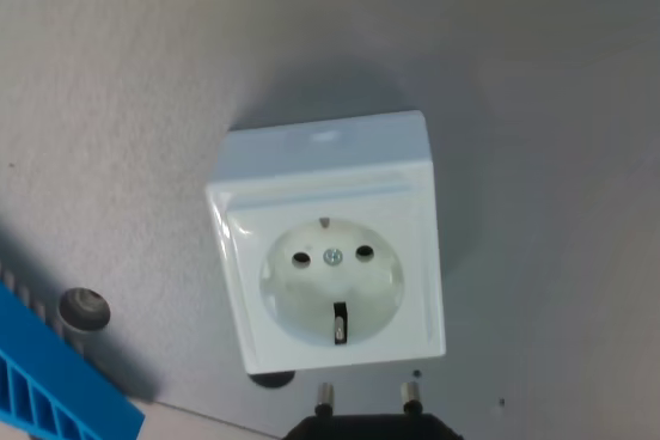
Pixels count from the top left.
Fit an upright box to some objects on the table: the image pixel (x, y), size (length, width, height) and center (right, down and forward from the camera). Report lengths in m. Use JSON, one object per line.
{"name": "white power socket", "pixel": [327, 232], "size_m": [0.061, 0.058, 0.050], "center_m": [0.002, 0.005, 0.219]}

